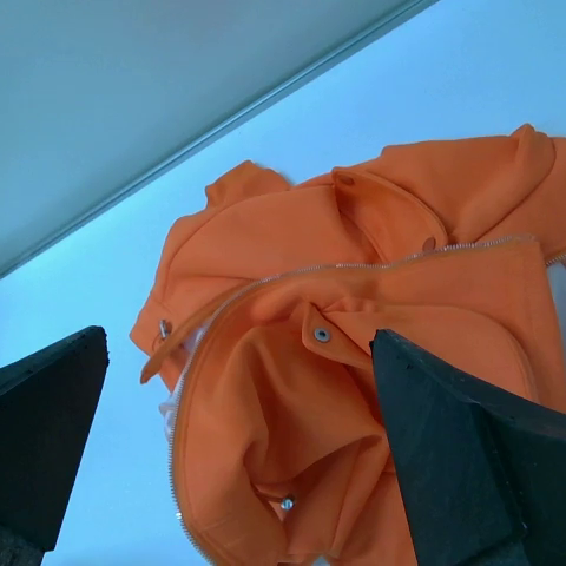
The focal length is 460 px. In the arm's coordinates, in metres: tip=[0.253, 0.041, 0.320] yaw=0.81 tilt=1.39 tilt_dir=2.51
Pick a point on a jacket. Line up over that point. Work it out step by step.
Jacket: pixel (429, 241)
Spot straight below the gripper: (464, 445)
Gap right in the image ≈ 0.014 m, after correcting for the viewing angle (in raw pixels, the point is left of the landing spot)
Gap up in the image ≈ 0.164 m
Image right, in the arm's axes = (cos(yaw), sin(yaw)) = (cos(0.81), sin(0.81)) = (0.689, 0.724)
Image up, in the arm's axes = (-sin(yaw), cos(yaw)) = (-0.724, 0.689)
Move = gap right × image right + gap up × image up = 0.014 × (0.689, 0.724) + 0.164 × (-0.724, 0.689) = (-0.109, 0.123) m
Goal = tip + move = (0.253, 0.041) + (-0.109, 0.123) = (0.144, 0.164) m
Distance to move = √((-0.109)² + 0.123²) = 0.164 m
Already lined up (within 0.02 m)? 0.164 ≥ 0.02, so no
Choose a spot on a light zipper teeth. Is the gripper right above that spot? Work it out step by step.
Light zipper teeth: pixel (508, 238)
Spot straight below the gripper: (464, 445)
Gap right in the image ≈ 0.073 m
Gap up in the image ≈ 0.141 m
Image right, in the arm's axes = (cos(yaw), sin(yaw)) = (cos(0.81), sin(0.81)) = (0.689, 0.724)
Image up, in the arm's axes = (-sin(yaw), cos(yaw)) = (-0.724, 0.689)
Move = gap right × image right + gap up × image up = 0.073 × (0.689, 0.724) + 0.141 × (-0.724, 0.689) = (-0.052, 0.150) m
Goal = tip + move = (0.253, 0.041) + (-0.052, 0.150) = (0.201, 0.191) m
Distance to move = √((-0.052)² + 0.150²) = 0.159 m
Lined up (within 0.02 m)? 0.159 ≥ 0.02, so no
